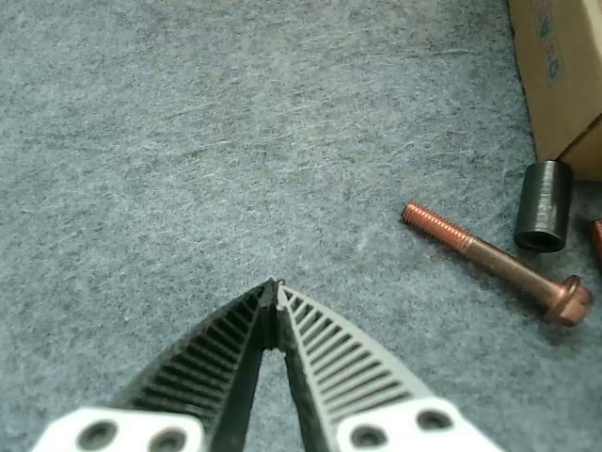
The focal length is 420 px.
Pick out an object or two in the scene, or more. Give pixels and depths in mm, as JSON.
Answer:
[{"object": "loose bolt", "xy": [490, 259], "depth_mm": 164}, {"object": "grey worktop", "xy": [188, 140], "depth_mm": 205}, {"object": "cardboard box", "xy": [555, 75], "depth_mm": 177}, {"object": "black sleeve", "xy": [544, 205], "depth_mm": 167}]

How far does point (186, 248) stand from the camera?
0.595 ft

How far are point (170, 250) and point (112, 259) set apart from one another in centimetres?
2.5

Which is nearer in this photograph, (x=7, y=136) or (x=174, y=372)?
(x=174, y=372)

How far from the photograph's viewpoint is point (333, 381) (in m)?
0.09

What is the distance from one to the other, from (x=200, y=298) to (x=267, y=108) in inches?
3.87

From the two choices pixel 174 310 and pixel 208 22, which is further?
pixel 208 22

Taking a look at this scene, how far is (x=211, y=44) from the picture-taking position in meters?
0.23

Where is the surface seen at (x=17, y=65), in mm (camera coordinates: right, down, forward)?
(-155, -87, 231)

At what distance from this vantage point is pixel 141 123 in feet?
0.69

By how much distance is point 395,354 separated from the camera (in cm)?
15.9

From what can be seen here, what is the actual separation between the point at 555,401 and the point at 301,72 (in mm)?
180

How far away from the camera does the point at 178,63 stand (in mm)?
225

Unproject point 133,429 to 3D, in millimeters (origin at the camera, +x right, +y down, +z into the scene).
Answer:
(-28, 34, 71)

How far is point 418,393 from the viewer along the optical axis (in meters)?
0.08

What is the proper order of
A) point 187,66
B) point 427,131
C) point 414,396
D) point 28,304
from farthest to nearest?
1. point 187,66
2. point 427,131
3. point 28,304
4. point 414,396

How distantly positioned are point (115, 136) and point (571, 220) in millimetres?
210

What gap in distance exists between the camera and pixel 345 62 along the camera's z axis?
0.721 ft
